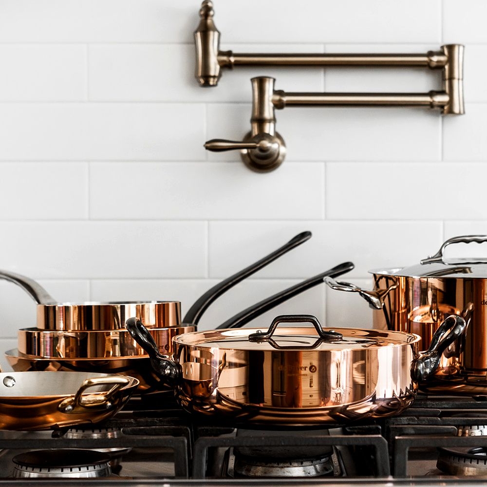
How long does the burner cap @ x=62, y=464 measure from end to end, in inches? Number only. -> 3.8
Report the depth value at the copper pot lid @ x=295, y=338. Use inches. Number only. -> 43.7
